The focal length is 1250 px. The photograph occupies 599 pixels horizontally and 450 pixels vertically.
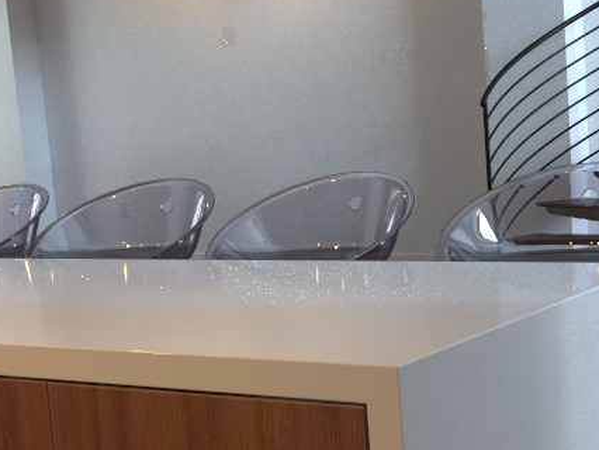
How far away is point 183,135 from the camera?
1053 cm

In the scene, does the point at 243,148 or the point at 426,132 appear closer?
the point at 426,132

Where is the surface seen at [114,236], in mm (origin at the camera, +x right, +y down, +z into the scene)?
(-519, 36, 3609)

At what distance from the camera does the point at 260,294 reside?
2.22m

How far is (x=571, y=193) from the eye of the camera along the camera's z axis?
9.35 ft

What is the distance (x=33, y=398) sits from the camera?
6.22 feet

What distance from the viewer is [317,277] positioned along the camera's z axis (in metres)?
2.39

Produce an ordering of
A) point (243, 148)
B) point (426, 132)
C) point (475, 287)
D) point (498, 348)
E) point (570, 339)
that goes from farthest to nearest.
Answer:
point (243, 148) > point (426, 132) > point (475, 287) > point (570, 339) > point (498, 348)

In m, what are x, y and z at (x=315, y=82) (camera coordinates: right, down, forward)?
(0.13, -1.09, 9.68)

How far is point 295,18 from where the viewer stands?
973 cm

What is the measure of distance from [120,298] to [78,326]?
30 cm

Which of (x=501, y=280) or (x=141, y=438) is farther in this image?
(x=501, y=280)

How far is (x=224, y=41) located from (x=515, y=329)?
8614 mm

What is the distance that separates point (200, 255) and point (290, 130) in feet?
4.68

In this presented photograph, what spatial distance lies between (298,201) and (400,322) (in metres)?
1.45

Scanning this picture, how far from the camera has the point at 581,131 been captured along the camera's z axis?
327 inches

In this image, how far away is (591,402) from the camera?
1971mm

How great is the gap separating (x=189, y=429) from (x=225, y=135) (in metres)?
8.62

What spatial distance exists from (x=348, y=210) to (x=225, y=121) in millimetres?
7144

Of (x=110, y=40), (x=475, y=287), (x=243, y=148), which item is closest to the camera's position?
(x=475, y=287)

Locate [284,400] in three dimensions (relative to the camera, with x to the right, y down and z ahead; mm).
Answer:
(-19, 227, 1617)

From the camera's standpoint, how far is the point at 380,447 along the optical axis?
5.02 feet

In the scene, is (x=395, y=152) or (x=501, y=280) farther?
(x=395, y=152)
